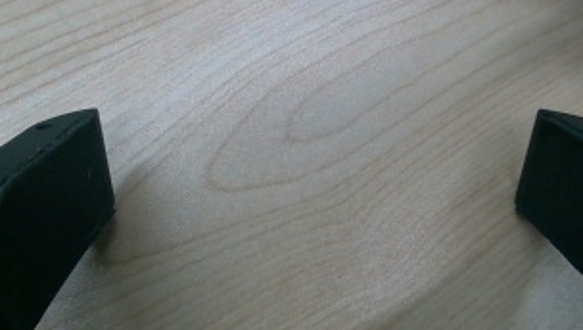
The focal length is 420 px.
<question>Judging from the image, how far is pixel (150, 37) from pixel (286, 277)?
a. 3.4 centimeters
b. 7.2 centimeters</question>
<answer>b. 7.2 centimeters</answer>
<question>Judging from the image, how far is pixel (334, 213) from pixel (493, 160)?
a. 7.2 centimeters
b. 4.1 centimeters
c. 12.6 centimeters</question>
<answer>b. 4.1 centimeters</answer>
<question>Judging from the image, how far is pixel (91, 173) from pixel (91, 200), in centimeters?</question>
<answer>0.5 centimeters</answer>
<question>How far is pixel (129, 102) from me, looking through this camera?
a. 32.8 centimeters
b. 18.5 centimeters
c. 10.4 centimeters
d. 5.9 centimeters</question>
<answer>c. 10.4 centimeters</answer>
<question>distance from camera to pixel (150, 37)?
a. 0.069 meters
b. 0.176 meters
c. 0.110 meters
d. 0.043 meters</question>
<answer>c. 0.110 meters</answer>
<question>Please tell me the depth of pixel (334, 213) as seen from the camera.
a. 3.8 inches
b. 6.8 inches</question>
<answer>a. 3.8 inches</answer>
